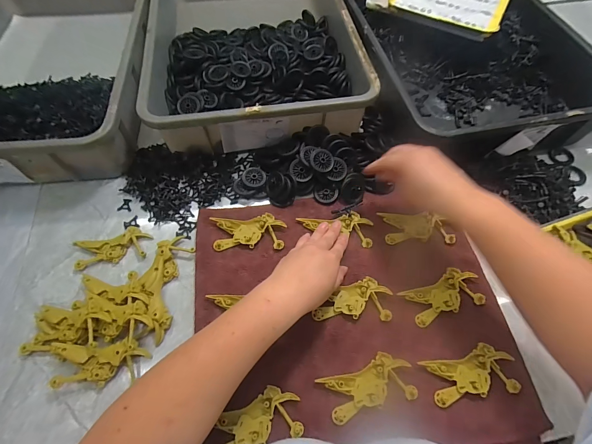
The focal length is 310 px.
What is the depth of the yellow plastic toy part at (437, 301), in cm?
39.5
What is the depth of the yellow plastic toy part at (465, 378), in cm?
35.3
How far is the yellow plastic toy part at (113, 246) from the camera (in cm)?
43.1
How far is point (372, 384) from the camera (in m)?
0.343
